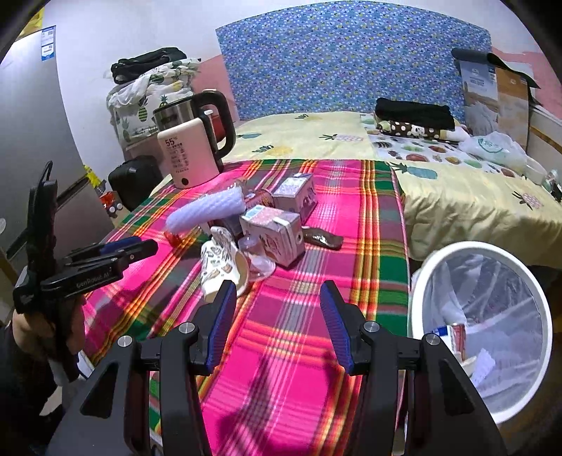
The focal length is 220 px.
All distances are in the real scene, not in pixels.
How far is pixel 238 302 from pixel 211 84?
1.62 meters

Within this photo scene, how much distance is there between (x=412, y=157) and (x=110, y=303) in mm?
912

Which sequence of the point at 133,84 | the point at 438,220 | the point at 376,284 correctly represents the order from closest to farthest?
the point at 376,284 < the point at 438,220 < the point at 133,84

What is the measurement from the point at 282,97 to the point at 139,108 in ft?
3.02

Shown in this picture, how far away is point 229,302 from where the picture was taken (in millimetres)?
105

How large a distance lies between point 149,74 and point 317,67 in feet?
3.25

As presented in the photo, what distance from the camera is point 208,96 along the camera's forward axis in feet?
1.33

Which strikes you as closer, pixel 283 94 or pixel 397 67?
pixel 397 67

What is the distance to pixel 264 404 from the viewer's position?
0.14 metres

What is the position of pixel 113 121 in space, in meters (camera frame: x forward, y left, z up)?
(0.975, 1.047, 0.727)

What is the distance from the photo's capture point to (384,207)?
308mm

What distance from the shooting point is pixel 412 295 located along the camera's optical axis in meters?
0.19

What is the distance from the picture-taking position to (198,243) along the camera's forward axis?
0.32 m

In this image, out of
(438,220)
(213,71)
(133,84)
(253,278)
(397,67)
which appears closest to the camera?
(253,278)

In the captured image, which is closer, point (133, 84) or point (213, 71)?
point (133, 84)

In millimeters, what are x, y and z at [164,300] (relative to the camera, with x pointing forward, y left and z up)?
(242, 141, -87)

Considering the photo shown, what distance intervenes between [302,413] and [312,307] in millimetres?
106

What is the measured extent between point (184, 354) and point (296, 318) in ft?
0.50

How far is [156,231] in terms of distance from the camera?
14.64 inches

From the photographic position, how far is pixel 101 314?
0.740ft

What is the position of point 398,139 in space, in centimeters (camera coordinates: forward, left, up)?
(79.8, -56.2, 42.5)

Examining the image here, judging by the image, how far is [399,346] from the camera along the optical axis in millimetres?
69

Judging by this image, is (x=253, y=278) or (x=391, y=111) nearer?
(x=253, y=278)
